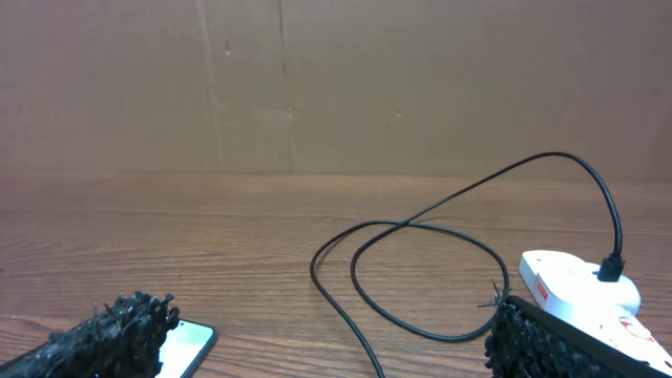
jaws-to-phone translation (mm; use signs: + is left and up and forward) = (129, -179, 140)
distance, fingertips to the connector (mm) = 287
